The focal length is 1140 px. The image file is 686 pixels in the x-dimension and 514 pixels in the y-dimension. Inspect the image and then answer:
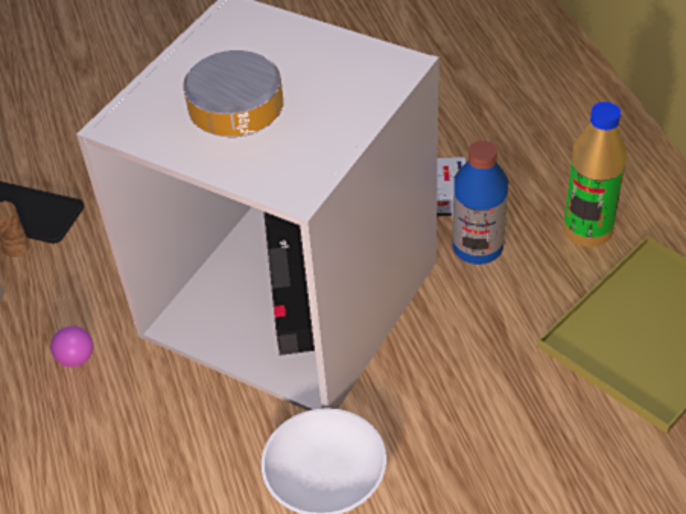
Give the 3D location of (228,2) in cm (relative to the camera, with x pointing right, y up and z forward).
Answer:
(-11.2, 25.1, 113.3)

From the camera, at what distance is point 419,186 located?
113.2 cm

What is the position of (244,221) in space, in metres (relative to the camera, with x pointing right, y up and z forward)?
(-0.113, 0.041, 1.319)

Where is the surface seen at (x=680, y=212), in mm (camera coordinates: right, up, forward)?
(392, 52, 1303)

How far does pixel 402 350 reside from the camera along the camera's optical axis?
1.190m

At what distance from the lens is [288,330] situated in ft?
3.804

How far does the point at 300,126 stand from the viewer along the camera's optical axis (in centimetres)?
100.3

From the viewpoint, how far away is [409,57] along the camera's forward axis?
1.061m

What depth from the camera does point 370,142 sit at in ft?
3.229

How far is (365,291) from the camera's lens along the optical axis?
1.099 m

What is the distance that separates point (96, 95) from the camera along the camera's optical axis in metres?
1.498

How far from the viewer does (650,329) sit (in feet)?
3.894
